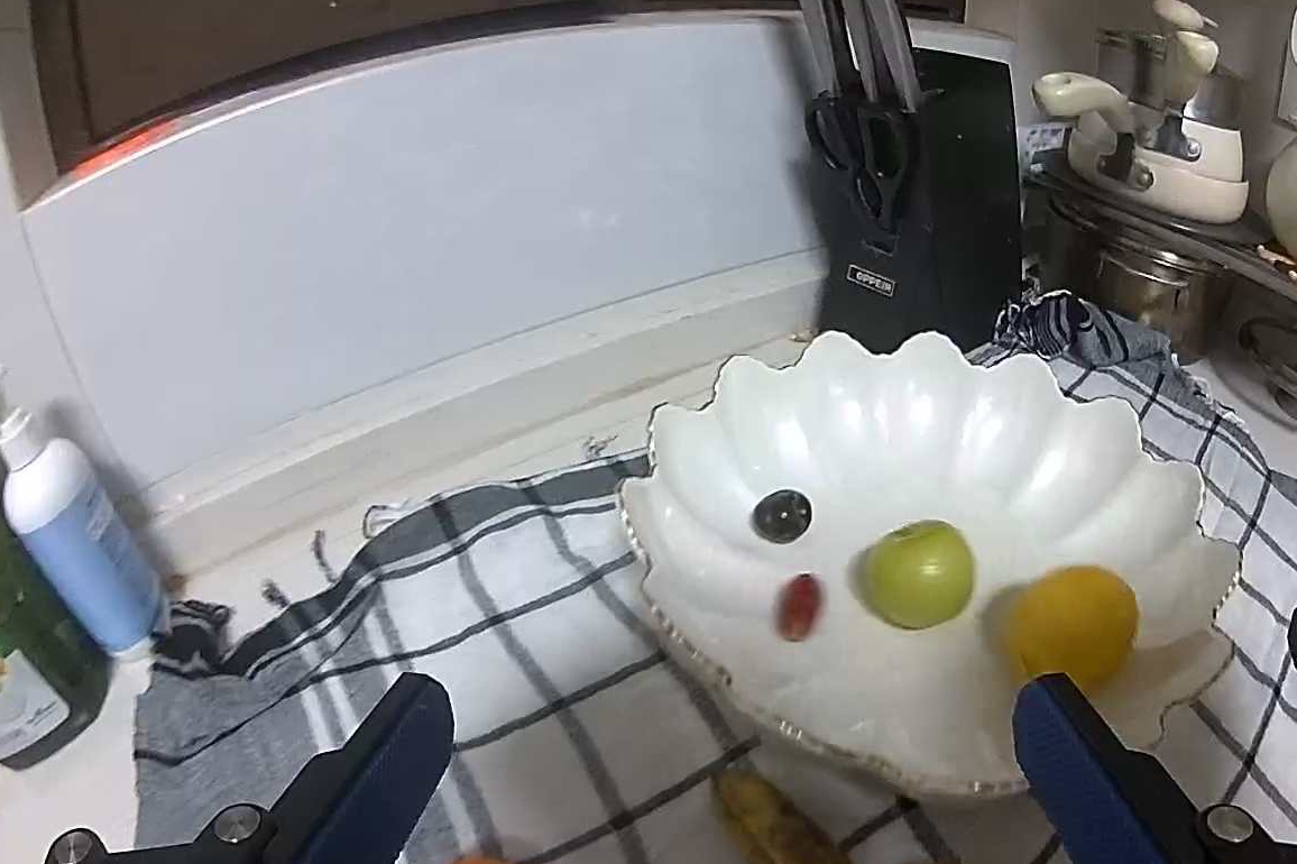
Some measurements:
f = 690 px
The answer for where the lemon located at (1074, 624) is vertically in the image relative to the banana located at (781, 842) is up.
Moving the lemon located at (1074, 624) over to the banana located at (781, 842) requires a horizontal shift in the frame to the left.
Centring the green apple located at (918, 573) horizontally in the photo means moving it to the left.
In this shot, the vertical image direction of the banana located at (781, 842) with respect to the green apple located at (918, 573) is down.
